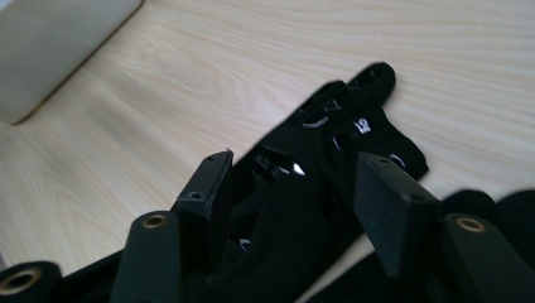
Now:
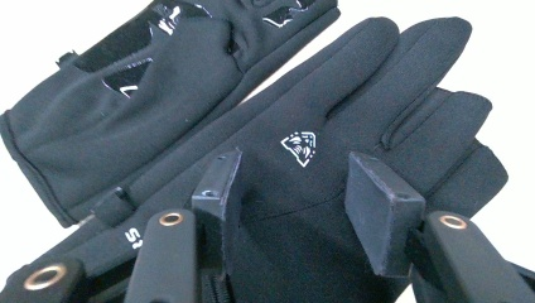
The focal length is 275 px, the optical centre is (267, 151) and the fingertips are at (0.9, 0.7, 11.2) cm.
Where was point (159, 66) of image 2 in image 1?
[266, 220]
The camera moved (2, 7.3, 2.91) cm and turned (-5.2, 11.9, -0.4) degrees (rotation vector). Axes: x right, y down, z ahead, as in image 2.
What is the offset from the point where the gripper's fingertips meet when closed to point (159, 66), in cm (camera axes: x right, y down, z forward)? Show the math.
Same point in image 1: (266, 220)
Lens distortion: small
Corrected for the turn = (266, 220) rotated by (5.2, -11.9, 0.4) degrees = (208, 195)
Disparity in y = 195 - 66 = 129 px
Pixels from centre = 195 - 151 = 44 px
Depth = (focal length * move down - pixels from centre * move ahead) / disparity = (275 * 7.3 - 44 * 2.91) / 129 = (2007.5 - 128.04) / 129 = 1879.46 / 129 = 14.6 cm
Right of the camera = (x - centre x) * depth / focal length = (159 - 267) * 14.6 / 275 = -5.7 cm
Down from the camera = (y - centre y) * depth / focal length = (66 - 151) * 14.6 / 275 = -4.5 cm
Offset = (right, down, depth) - fingertips = (-5.7, -4.5, 14.6) - (0.9, 0.7, 11.2) = (-6.6, -5.2, 3.4) cm
Between the fingers? no
